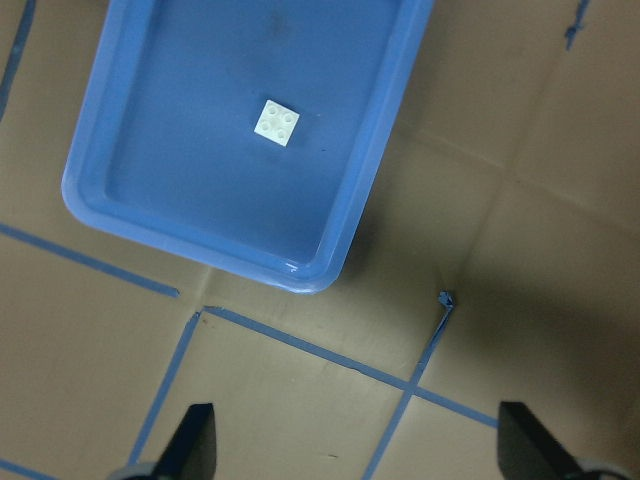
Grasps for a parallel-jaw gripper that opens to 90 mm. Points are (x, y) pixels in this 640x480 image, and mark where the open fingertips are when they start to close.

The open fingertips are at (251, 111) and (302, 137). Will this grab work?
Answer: Yes

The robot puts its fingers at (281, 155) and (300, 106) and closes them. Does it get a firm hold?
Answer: Yes

